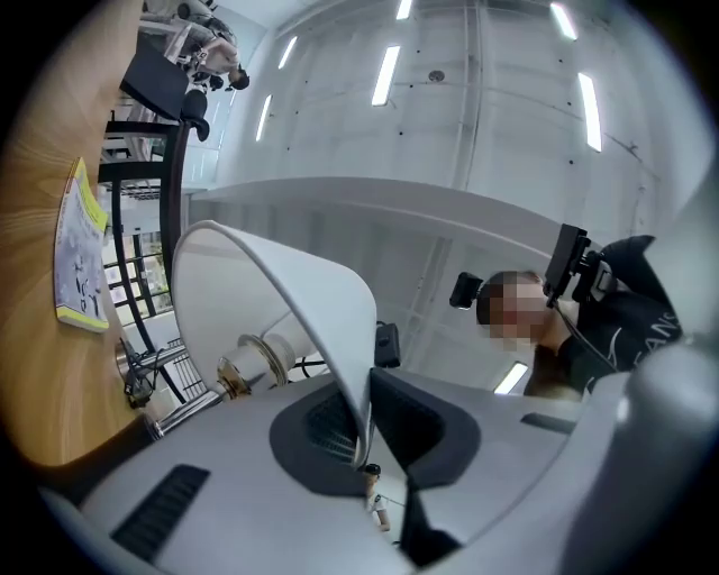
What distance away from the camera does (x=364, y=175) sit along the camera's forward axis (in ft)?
8.838

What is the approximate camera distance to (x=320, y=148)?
9.614ft

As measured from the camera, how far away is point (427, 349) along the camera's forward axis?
2.568 meters

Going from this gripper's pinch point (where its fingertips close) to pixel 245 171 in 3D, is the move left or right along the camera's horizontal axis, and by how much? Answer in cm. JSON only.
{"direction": "left", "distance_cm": 304.8}

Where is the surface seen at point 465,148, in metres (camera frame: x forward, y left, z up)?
(1.683, -1.383, 1.848)

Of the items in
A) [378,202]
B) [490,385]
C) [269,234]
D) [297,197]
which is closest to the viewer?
[378,202]

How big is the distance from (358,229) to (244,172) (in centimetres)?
367.4

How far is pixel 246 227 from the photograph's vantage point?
4445mm

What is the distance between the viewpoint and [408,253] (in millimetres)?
2465

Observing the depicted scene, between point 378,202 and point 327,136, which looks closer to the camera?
point 378,202

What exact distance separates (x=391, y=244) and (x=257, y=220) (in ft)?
12.768

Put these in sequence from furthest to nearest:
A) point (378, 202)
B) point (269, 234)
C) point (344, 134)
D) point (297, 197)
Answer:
point (269, 234) > point (344, 134) > point (297, 197) > point (378, 202)

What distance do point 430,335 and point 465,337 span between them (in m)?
0.523

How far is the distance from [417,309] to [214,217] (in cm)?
616.3

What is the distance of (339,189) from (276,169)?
3.530m

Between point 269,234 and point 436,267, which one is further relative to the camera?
point 269,234

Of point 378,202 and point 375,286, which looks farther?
point 375,286

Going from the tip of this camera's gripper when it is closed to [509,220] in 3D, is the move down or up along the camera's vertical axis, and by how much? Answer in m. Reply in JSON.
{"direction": "up", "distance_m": 0.469}

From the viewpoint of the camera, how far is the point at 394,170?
2.395 metres

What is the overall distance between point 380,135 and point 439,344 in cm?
362.1

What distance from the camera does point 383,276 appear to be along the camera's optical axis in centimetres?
277.3

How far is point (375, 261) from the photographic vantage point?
279.7 centimetres

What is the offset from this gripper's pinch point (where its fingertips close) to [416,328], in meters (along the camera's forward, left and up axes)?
(2.470, -0.852, -0.606)

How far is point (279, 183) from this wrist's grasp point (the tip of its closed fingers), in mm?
2295

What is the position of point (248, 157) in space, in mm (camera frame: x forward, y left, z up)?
(3331, 2965, 3400)

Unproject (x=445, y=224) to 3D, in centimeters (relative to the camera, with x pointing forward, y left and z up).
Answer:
(111.1, -60.1, 45.4)

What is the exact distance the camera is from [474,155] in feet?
5.418
